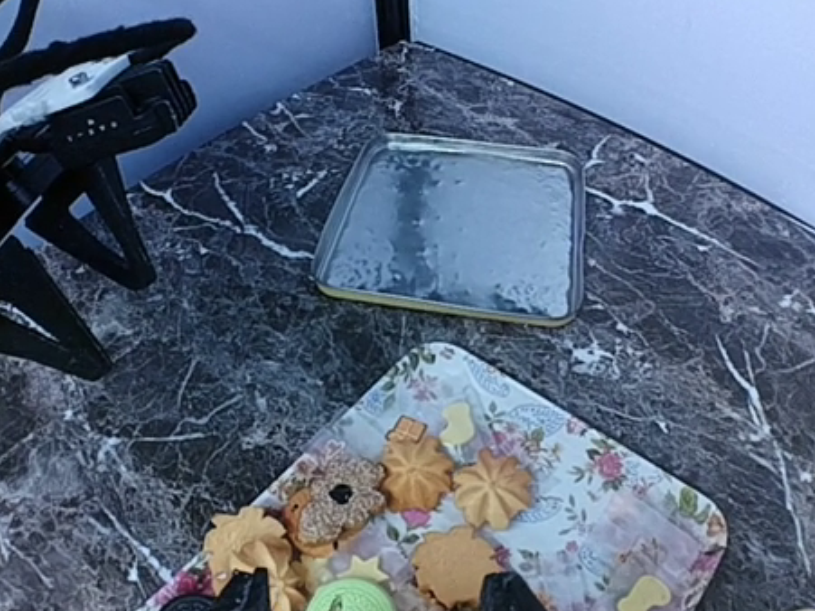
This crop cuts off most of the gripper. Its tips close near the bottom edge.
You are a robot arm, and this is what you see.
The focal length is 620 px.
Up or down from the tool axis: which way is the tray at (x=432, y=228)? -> down
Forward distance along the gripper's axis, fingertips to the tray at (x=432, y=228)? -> 0.367 meters
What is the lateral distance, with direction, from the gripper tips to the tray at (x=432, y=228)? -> right: 0.042 meters
